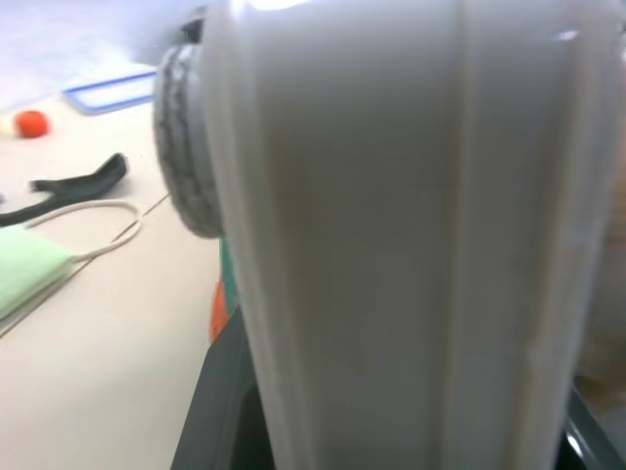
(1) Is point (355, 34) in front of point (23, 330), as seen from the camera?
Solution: yes
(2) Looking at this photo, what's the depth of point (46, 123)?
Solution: The depth is 0.605 m.
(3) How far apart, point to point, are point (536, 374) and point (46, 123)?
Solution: My estimate is 0.740 m.
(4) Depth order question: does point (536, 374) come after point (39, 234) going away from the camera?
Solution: no
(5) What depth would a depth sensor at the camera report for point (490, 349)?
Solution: The camera is 0.061 m from point (490, 349).
